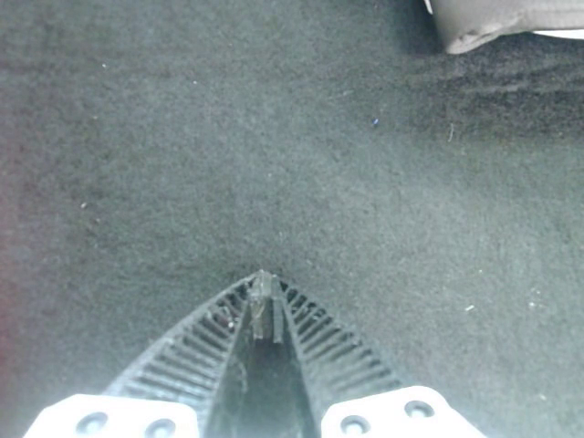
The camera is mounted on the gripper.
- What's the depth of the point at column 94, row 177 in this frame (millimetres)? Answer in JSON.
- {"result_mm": 139}
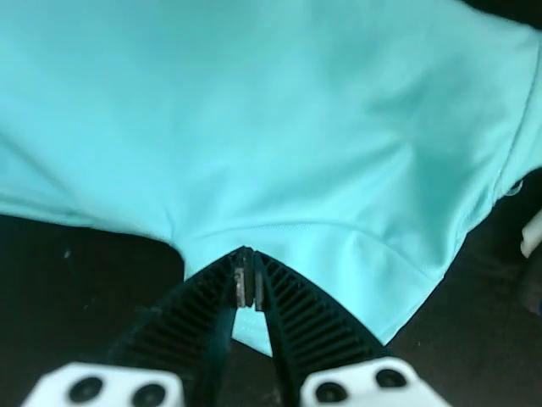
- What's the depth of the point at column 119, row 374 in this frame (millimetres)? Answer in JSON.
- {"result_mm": 75}
